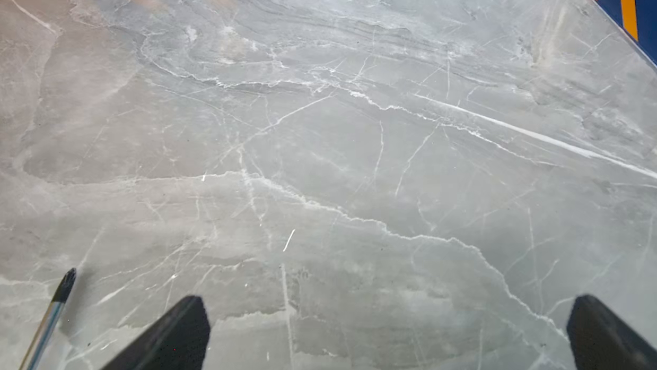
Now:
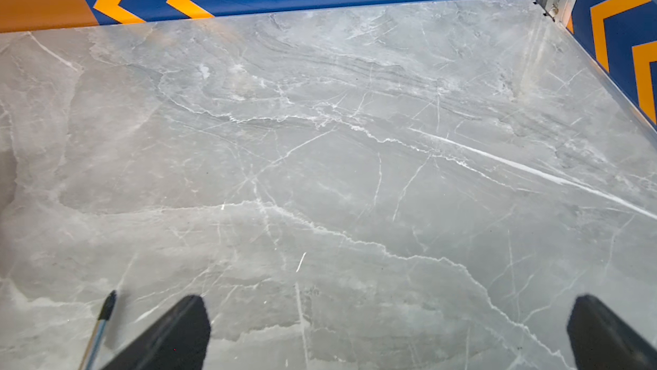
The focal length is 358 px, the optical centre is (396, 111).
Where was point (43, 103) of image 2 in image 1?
[15, 66]
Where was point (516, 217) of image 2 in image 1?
[538, 193]
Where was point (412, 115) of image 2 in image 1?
[419, 81]
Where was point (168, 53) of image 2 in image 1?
[153, 15]
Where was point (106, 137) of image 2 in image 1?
[81, 102]
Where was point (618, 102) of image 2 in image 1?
[653, 69]
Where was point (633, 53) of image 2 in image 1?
out of view
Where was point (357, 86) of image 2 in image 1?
[358, 49]
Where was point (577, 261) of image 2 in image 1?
[609, 245]
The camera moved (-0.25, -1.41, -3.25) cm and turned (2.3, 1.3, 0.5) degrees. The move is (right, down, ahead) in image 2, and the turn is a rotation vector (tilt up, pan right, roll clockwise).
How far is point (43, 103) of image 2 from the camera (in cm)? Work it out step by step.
Same point in image 1: (15, 66)
Lens distortion: small
With the camera's turn undone = (15, 66) rotated by (-2.3, -1.3, -0.5) degrees = (-1, 83)
Disparity in x = -1 - 43 = -44 px
Pixels from centre = -1 - 396 = -397 px
Depth = (focal length * move right - pixels from centre * move ahead) / disparity = (358 * (-0.25) - (-397) * (-3.25)) / (-44) = (-89.5 - 1290.25) / (-44) = -1379.75 / (-44) = 31.4 cm
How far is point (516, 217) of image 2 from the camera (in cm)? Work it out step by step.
Same point in image 1: (538, 193)
Lens distortion: small, but non-square pixels can throw off triangulation
Depth by eye ≈ 24.3 cm
